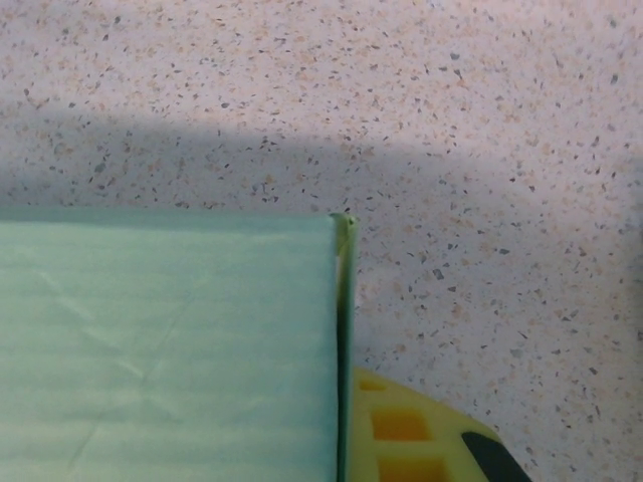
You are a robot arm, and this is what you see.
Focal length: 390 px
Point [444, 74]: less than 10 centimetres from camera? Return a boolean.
false
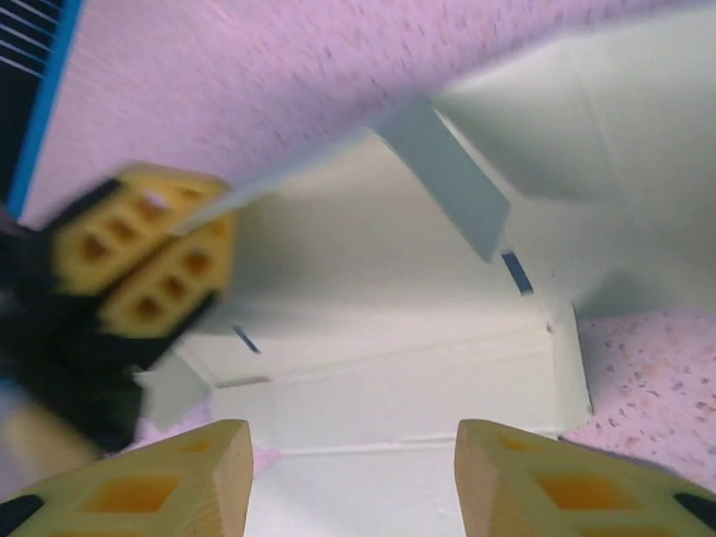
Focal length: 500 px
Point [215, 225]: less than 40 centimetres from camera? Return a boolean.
true
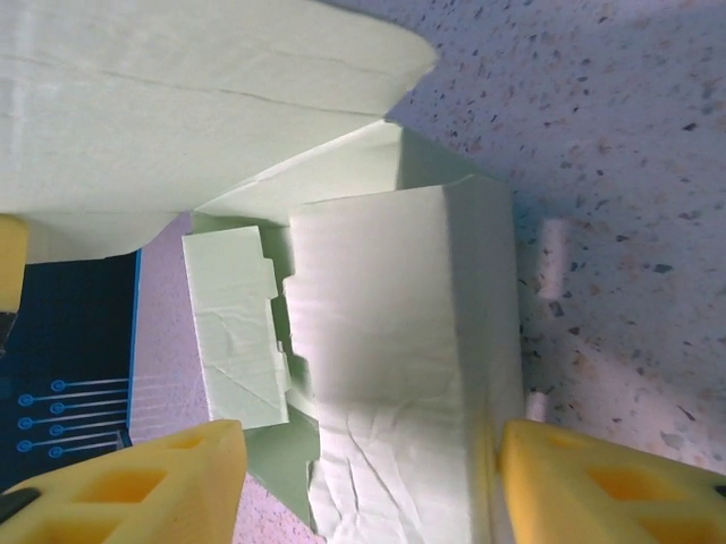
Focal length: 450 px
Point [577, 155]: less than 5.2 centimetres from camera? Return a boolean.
false
